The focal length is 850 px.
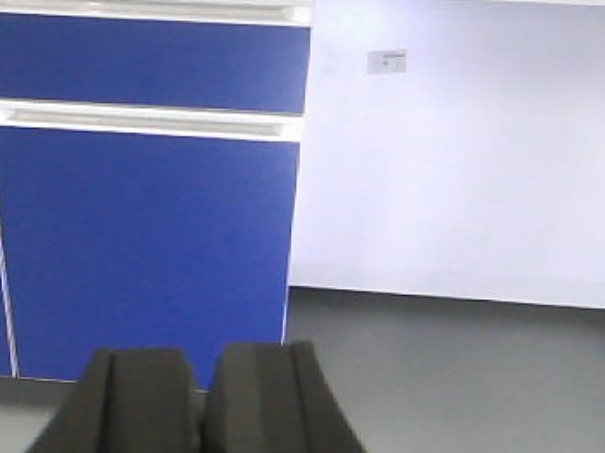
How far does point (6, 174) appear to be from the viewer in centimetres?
104.2

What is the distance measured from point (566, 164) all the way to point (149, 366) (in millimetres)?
1385

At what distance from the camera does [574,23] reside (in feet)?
4.231

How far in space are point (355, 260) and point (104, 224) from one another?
0.572 meters

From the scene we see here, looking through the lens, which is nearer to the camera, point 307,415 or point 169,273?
point 307,415

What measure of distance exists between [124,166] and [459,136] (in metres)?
0.593

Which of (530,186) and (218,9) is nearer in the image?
(218,9)

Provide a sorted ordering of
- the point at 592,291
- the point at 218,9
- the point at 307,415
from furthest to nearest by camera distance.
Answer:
the point at 592,291
the point at 218,9
the point at 307,415

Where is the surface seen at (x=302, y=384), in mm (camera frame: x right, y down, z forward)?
(0, 19, 102)

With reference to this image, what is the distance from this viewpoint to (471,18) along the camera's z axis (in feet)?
4.217

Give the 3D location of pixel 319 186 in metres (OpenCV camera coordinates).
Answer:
(0.029, -0.067, 1.451)

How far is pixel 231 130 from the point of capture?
3.322 feet

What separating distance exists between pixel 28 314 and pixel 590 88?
901 millimetres

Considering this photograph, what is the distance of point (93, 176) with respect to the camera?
1.045m

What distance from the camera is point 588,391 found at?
4.544 ft

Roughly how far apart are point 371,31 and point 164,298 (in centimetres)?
51.3

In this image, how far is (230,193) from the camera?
1060 millimetres

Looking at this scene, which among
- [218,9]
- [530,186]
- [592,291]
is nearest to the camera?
[218,9]

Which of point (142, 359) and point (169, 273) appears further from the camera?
point (169, 273)

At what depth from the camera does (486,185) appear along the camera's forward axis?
1439 millimetres

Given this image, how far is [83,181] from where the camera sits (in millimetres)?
1050

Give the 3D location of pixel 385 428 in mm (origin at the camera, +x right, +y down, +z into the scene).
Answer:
(119, 295, 1281)

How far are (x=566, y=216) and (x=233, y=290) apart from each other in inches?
24.61
